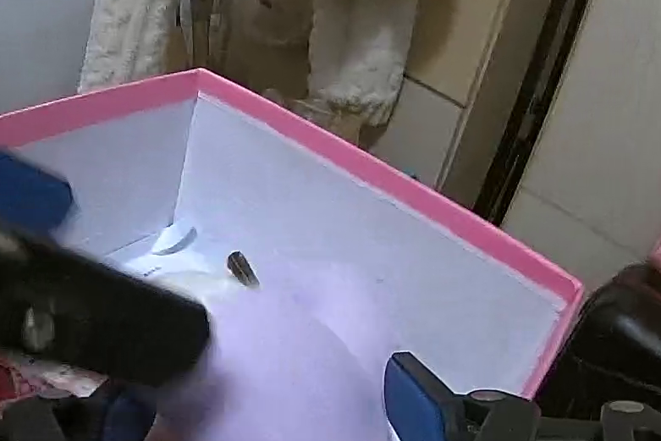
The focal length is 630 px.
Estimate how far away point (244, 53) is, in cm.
135.1
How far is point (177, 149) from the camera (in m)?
0.320
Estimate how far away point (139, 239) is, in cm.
33.5
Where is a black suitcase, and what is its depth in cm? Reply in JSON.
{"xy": [638, 341], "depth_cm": 65.2}
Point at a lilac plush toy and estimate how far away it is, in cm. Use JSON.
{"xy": [280, 429], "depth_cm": 12.5}
